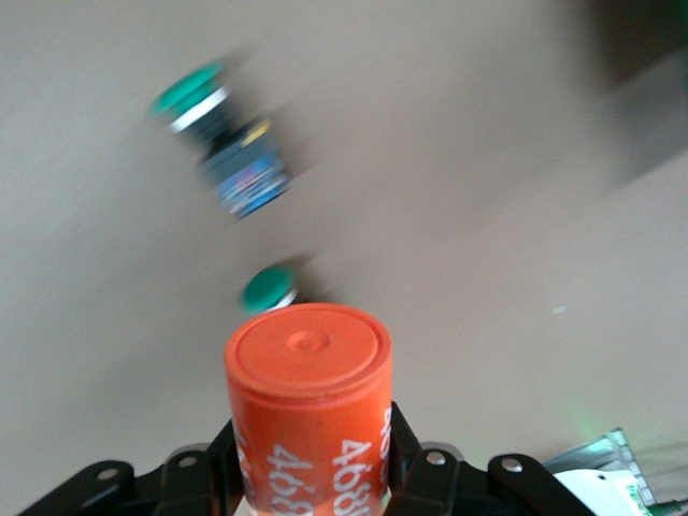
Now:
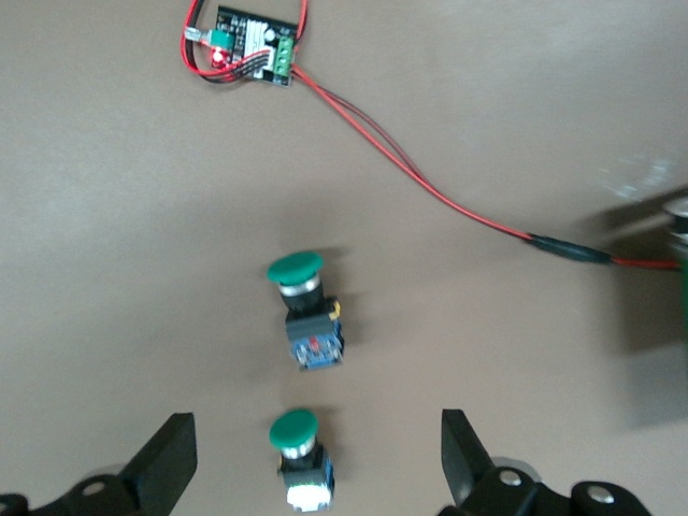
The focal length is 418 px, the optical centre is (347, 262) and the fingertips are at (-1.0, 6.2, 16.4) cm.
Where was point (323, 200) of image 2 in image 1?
out of view
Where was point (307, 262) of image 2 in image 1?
[194, 76]
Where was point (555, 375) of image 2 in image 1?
[536, 141]
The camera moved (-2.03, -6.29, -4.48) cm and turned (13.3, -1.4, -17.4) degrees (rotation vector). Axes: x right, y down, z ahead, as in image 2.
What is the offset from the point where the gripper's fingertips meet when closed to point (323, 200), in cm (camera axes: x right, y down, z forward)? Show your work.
Match in image 1: out of view, so can't triangulate
Estimated depth ≈ 28.5 cm
Right of the camera = (x - centre x) · depth / focal length = (323 - 347) · 28.5 / 418 = -1.6 cm
Down from the camera = (y - centre y) · depth / focal length = (200 - 262) · 28.5 / 418 = -4.2 cm
Offset = (right, down, depth) - fingertips = (-1.6, -4.2, 28.5) - (-1.0, 6.2, 16.4) = (-0.6, -10.4, 12.1) cm
Between the fingers? no
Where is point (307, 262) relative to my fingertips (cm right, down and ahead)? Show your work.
Match in image 1: (194, 76)
Lens distortion: small
Corrected for the turn = (194, 76) rotated by (-13.3, 1.4, 17.4) degrees = (260, 151)
Disparity in y = 151 - 262 = -111 px
Pixels from centre = 151 - 262 = -111 px
Depth = (focal length · move down - pixels from centre · move ahead) / disparity = (418 · (-6.29) - (-111) · (-4.48)) / (-111) = (-2629.22 - 497.28) / (-111) = -3126.5 / (-111) = 28.2 cm
Right of the camera = (x - centre x) · depth / focal length = (307 - 347) · 28.2 / 418 = -2.7 cm
Down from the camera = (y - centre y) · depth / focal length = (262 - 262) · 28.2 / 418 = 0.0 cm
Offset = (right, down, depth) - fingertips = (-2.7, 0.0, 28.2) - (-1.0, 6.2, 16.4) = (-1.7, -6.2, 11.8) cm
Between the fingers? no
